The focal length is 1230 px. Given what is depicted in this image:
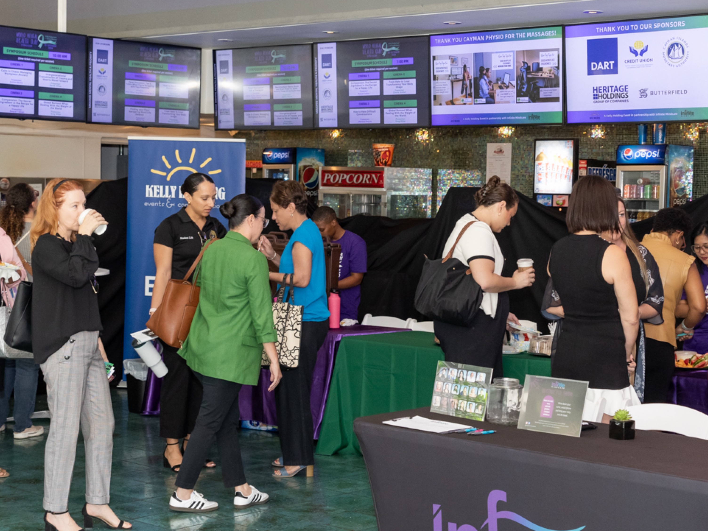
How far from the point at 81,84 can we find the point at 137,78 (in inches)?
19.2

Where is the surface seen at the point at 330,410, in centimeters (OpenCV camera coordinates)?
(-13, 85, 715)

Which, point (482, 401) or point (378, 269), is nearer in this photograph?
point (482, 401)

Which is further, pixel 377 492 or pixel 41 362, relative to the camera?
pixel 41 362

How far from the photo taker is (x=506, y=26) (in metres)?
8.35

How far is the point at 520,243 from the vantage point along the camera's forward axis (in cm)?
846

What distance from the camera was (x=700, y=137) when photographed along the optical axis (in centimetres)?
797

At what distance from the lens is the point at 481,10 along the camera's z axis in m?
7.79

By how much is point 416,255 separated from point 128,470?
10.7 ft

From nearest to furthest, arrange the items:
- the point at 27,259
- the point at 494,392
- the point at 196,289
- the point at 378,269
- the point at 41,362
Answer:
the point at 494,392 → the point at 41,362 → the point at 196,289 → the point at 27,259 → the point at 378,269

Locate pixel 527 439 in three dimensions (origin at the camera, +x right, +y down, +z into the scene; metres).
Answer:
(0.55, 0.56, 3.93)

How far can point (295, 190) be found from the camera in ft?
21.5

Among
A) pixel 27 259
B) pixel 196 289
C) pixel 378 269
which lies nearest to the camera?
pixel 196 289

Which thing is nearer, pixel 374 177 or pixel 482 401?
pixel 482 401

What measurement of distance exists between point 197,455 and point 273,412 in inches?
82.4

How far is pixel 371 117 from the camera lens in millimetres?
9183

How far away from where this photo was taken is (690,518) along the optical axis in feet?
11.2

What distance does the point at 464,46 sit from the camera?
8.63m

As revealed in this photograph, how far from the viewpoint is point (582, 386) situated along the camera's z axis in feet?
12.8

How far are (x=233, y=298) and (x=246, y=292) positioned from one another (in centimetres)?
7

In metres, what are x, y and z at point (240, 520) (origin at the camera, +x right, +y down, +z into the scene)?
(-0.52, 1.17, 5.62)

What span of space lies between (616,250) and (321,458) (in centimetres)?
309

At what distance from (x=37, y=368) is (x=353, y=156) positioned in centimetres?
339
